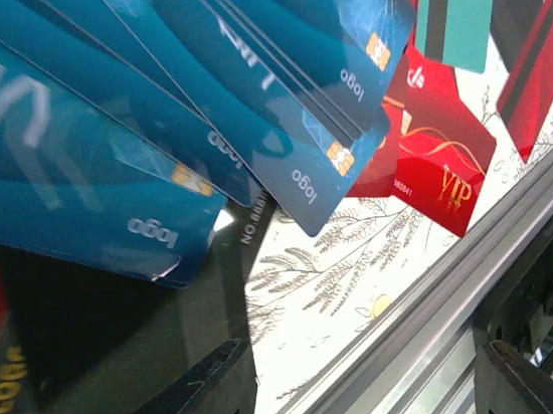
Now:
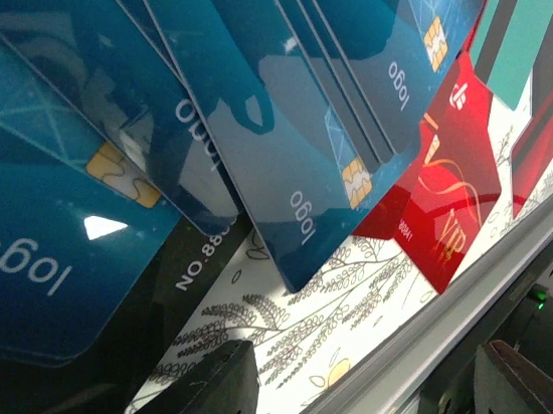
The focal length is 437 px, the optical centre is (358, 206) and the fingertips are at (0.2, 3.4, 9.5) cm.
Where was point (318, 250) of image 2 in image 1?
[325, 208]
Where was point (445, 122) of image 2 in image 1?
[410, 99]
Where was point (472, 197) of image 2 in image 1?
[464, 152]
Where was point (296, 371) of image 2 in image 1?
[342, 303]
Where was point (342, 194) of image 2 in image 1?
[331, 167]
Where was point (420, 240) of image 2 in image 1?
[422, 194]
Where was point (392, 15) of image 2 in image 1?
[338, 43]
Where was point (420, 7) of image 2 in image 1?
[356, 30]
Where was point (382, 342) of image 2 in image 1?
[416, 279]
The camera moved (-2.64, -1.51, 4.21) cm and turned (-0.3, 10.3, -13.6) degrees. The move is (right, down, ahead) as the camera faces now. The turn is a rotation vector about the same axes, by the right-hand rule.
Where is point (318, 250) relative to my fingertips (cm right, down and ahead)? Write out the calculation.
Match in image 1: (325, 208)
Lens distortion: small
Corrected for the turn = (325, 208) rotated by (0.3, -10.3, 13.6) degrees = (246, 188)
Parallax in x = 246 - 318 = -72 px
Pixels from centre = 246 - 358 = -112 px
Depth = (focal length × move right - pixels from centre × move ahead) / parallax = (437 × (-2.64) - (-112) × 4.21) / (-72) = (-1153.68 - (-471.52)) / (-72) = -682.16 / (-72) = 9.5 cm
Right of the camera = (x - centre x) × depth / focal length = (318 - 358) × 9.5 / 437 = -0.9 cm
Down from the camera = (y - centre y) × depth / focal length = (250 - 206) × 9.5 / 437 = 1.0 cm
Offset = (right, down, depth) - fingertips = (-0.9, 1.0, 9.5) - (0.2, 3.4, 9.5) = (-1.1, -2.4, 0.0) cm
If I closed now, would that point be between the fingertips? no
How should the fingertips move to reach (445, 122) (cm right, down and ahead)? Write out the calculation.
Match in image 1: (410, 99)
Lens distortion: small
Corrected for the turn = (410, 99) rotated by (0.3, -10.3, 13.6) degrees = (356, 104)
Parallax in x = 356 - 445 = -89 px
Pixels from centre = 356 - 358 = -2 px
Depth = (focal length × move right - pixels from centre × move ahead) / parallax = (437 × (-2.64) - (-2) × 4.21) / (-89) = (-1153.68 - (-8.42)) / (-89) = -1145.26 / (-89) = 12.9 cm
Right of the camera = (x - centre x) × depth / focal length = (445 - 358) × 12.9 / 437 = 2.6 cm
Down from the camera = (y - centre y) × depth / focal length = (122 - 206) × 12.9 / 437 = -2.5 cm
Offset = (right, down, depth) - fingertips = (2.6, -2.5, 12.9) - (0.2, 3.4, 9.5) = (2.4, -5.9, 3.4) cm
If I closed now, would that point be between the fingertips? no
